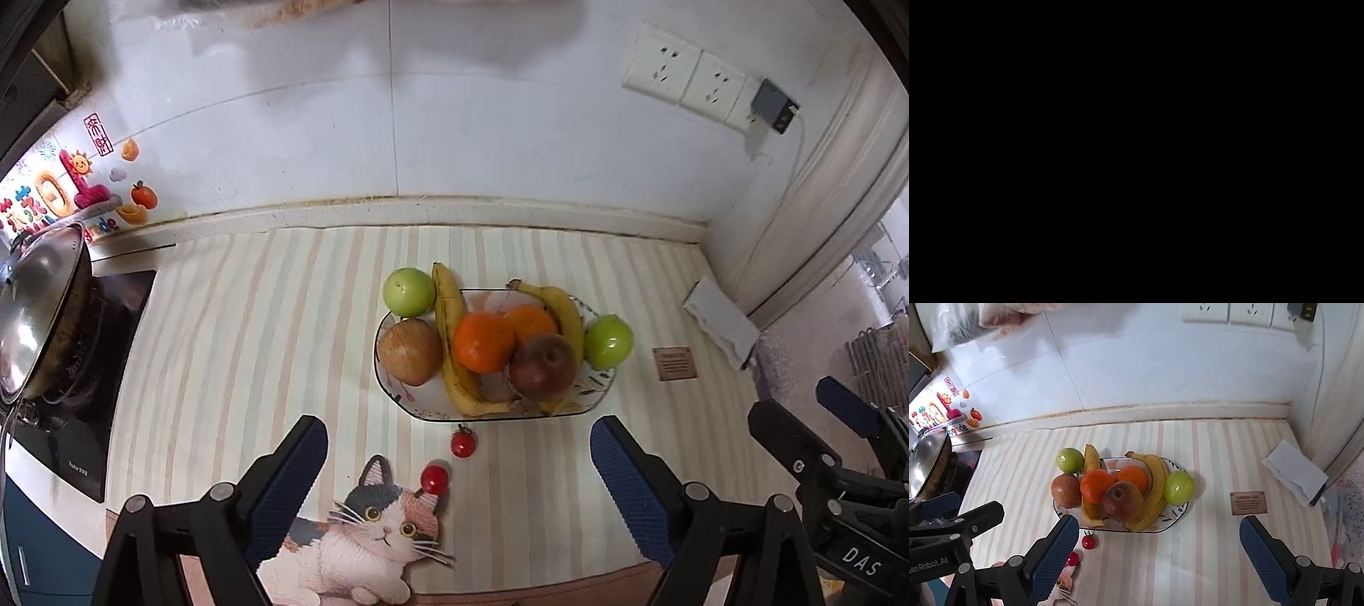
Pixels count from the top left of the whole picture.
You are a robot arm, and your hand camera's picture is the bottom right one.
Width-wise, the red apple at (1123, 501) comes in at 6.8 centimetres.
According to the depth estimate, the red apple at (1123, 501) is 30.5 centimetres from the camera.
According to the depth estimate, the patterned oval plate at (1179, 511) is 36.2 centimetres from the camera.
